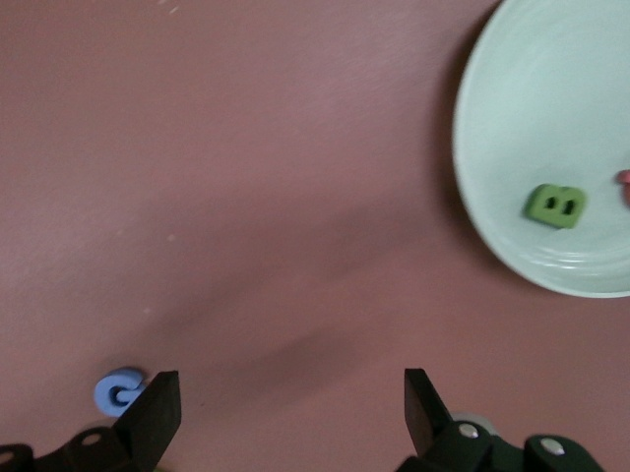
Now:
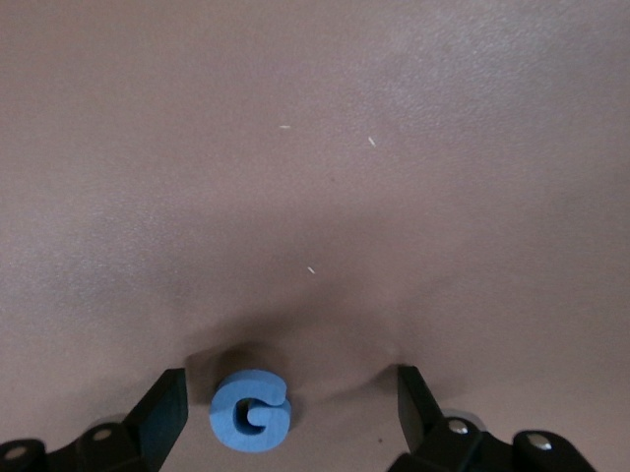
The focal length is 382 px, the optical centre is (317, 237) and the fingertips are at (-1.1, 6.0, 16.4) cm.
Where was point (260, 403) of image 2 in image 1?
[124, 389]
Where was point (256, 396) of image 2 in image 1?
[121, 385]
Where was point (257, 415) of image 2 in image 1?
[122, 395]
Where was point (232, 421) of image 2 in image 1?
[107, 398]
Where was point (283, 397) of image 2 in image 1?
[137, 384]
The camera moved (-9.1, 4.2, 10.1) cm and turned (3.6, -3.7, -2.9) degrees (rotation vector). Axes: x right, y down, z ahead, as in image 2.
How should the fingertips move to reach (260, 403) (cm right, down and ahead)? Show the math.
Match in image 1: (124, 389)
Lens distortion: small
With the camera's turn undone = (124, 389) rotated by (-3.6, 3.7, 2.9) degrees = (142, 403)
Disparity in x = 142 − 260 = -118 px
Pixels from centre = 142 − 317 = -175 px
Depth = (focal length × move right − pixels from centre × move ahead) ÷ disparity = (382 × (-9.1) − (-175) × 10.1) ÷ (-118) = (-3476.2 − (-1767.5)) ÷ (-118) = -1708.7 ÷ (-118) = 14.5 cm
Right of the camera = (x − centre x) × depth ÷ focal length = (260 − 317) × 14.5 ÷ 382 = -2.2 cm
Down from the camera = (y − centre y) × depth ÷ focal length = (403 − 237) × 14.5 ÷ 382 = 6.3 cm
From the fingertips = (right, down, depth) − fingertips = (-2.2, 6.3, 14.5) − (-1.1, 6.0, 16.4) = (-1.1, 0.3, -1.9) cm
Is that point where the fingertips would close? yes
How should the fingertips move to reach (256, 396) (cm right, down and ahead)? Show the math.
Match in image 1: (121, 385)
Lens distortion: small
With the camera's turn undone = (121, 385) rotated by (-3.6, 3.7, 2.9) degrees = (139, 399)
Disparity in x = 139 − 256 = -117 px
Pixels from centre = 139 − 317 = -178 px
Depth = (focal length × move right − pixels from centre × move ahead) ÷ disparity = (382 × (-9.1) − (-178) × 10.1) ÷ (-117) = (-3476.2 − (-1797.8)) ÷ (-117) = -1678.4 ÷ (-117) = 14.3 cm
Right of the camera = (x − centre x) × depth ÷ focal length = (256 − 317) × 14.3 ÷ 382 = -2.3 cm
Down from the camera = (y − centre y) × depth ÷ focal length = (396 − 237) × 14.3 ÷ 382 = 6.0 cm
From the fingertips = (right, down, depth) − fingertips = (-2.3, 6.0, 14.3) − (-1.1, 6.0, 16.4) = (-1.2, 0.0, -2.1) cm
Is that point where the fingertips would close? yes
